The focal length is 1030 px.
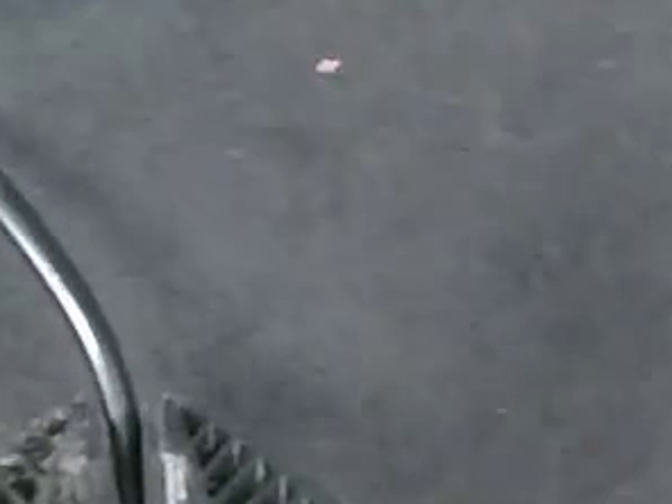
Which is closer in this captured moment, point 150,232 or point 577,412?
point 150,232

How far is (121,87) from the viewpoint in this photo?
0.14m

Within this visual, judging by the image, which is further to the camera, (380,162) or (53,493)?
(380,162)

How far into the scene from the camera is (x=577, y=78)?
0.524 ft

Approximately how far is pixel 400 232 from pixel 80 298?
0.05 metres

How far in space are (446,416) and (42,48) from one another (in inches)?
3.37

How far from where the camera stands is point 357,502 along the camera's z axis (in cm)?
16.9

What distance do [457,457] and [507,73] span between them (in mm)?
62

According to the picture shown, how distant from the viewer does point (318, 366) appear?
6.32 inches

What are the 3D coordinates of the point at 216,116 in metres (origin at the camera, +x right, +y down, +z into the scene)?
(-0.017, -0.019, 0.145)

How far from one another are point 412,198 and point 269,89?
28mm

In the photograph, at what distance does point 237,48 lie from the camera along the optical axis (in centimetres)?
14.3

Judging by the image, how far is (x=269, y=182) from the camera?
0.492 ft

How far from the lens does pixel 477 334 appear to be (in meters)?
0.17

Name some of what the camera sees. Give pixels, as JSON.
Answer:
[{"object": "thin black cable", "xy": [1, 207]}]

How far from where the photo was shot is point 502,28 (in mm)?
154

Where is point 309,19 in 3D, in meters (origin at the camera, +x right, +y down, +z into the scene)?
(-0.004, -0.032, 0.145)

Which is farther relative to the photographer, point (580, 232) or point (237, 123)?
point (580, 232)
